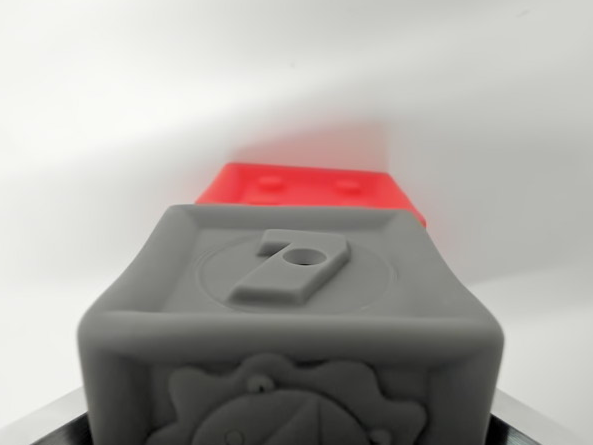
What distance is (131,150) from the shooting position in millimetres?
161

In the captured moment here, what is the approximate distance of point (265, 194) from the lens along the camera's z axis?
141 mm

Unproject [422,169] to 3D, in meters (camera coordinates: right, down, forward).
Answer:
(0.040, -0.017, 0.161)

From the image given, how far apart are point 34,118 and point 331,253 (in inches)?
4.66

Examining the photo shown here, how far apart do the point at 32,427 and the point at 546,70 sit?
157mm

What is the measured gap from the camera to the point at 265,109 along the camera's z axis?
15.6 cm

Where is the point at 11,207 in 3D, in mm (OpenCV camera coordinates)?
(-93, -5, 168)

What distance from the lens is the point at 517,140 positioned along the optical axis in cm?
15.8

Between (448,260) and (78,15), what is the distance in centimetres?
13.8

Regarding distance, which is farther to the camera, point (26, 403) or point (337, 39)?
point (26, 403)

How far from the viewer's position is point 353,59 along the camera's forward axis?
15.2 centimetres

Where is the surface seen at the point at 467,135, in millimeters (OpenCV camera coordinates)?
(53, -27, 158)

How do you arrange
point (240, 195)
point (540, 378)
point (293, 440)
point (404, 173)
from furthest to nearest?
1. point (540, 378)
2. point (404, 173)
3. point (240, 195)
4. point (293, 440)

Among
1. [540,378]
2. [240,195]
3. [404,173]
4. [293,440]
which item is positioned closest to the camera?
[293,440]

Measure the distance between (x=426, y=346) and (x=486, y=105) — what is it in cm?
10.7

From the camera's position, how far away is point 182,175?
16.3cm

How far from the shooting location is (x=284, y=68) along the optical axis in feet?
0.501

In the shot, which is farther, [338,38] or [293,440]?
[338,38]

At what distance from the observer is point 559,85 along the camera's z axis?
15.3 centimetres

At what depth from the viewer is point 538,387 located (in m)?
0.184

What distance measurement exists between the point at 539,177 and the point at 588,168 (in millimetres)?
15

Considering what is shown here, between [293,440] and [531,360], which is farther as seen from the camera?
[531,360]

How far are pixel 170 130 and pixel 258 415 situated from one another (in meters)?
0.109
